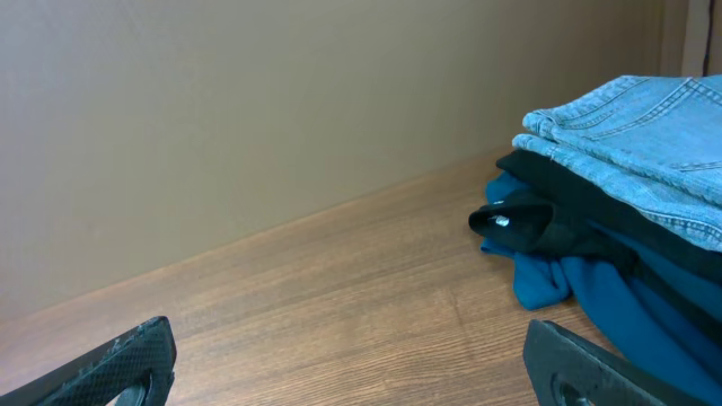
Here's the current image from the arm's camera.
Operator: In gripper-forward terms, how far away is the denim at (633, 135) from the tips (mm)? Digits only.
Robot: 303
Operator: Estimate how far the denim at (633, 135) sits to the left or right of the gripper tips. Measure in mm. Digits only. Positive means left.
Robot: -286
